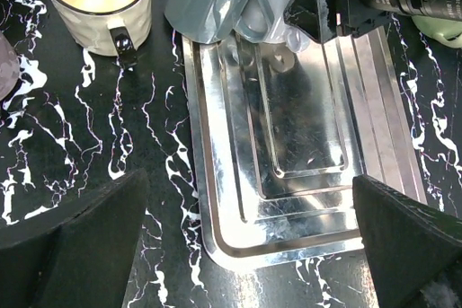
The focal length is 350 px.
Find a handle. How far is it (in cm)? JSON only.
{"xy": [120, 35], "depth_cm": 29.9}
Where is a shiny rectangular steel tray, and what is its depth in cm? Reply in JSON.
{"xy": [288, 125], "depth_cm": 39.7}
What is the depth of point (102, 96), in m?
0.357
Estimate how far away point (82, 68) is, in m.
0.359
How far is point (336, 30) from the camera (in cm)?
31.0
